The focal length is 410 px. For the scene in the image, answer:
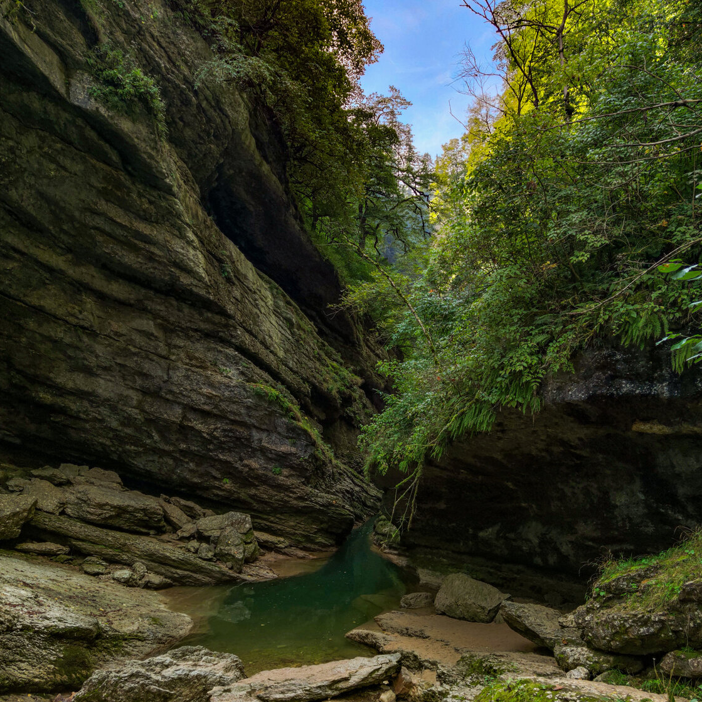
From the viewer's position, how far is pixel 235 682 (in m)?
4.58

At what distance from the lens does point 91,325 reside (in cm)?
1022

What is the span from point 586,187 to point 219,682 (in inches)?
319

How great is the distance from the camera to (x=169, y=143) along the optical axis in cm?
1116

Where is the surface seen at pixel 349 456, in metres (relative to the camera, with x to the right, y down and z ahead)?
(-0.04, 4.58, 17.66)

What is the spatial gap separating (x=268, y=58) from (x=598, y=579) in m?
15.4

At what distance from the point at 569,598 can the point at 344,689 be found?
4813mm

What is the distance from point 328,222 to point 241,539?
12.3m

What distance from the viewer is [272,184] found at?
578 inches

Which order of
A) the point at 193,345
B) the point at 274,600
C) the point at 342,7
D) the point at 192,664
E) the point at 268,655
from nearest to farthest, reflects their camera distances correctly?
the point at 192,664 → the point at 268,655 → the point at 274,600 → the point at 193,345 → the point at 342,7

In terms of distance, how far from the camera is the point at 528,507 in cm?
775

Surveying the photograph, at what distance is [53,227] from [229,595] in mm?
8980

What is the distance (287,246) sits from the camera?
16.7m

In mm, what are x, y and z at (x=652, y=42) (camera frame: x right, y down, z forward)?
(4383, -4474, 5891)

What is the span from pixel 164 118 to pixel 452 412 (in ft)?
31.7

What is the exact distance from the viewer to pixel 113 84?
9.00 metres

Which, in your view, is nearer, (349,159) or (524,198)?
(524,198)

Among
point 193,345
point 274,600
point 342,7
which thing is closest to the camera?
point 274,600

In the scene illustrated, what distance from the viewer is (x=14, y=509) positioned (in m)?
7.65

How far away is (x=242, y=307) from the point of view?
41.0ft

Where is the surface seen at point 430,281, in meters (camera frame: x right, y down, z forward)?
(2.17, -1.90, 11.15)

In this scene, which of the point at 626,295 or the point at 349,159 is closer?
the point at 626,295

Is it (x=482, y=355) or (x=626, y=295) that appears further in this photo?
(x=482, y=355)
